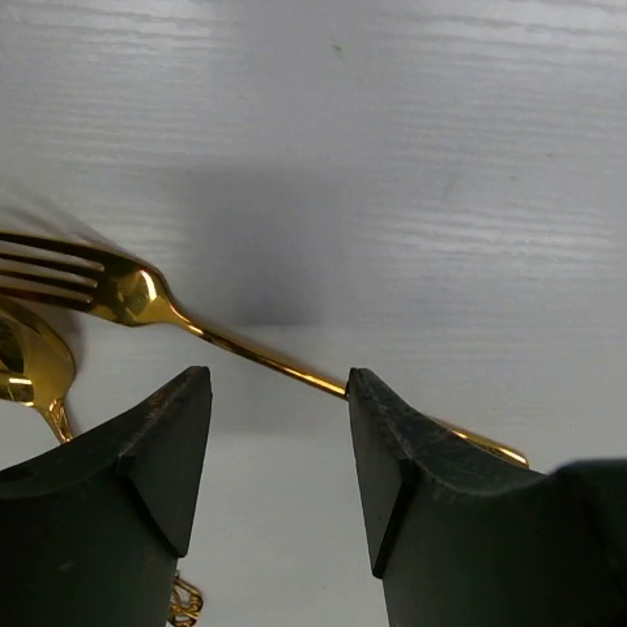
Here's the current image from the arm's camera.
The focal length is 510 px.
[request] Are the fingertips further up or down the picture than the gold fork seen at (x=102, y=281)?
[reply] Down
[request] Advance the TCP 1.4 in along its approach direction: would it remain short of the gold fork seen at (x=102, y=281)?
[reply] Nope
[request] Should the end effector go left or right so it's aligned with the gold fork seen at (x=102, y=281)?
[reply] left
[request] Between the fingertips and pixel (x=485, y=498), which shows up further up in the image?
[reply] The fingertips
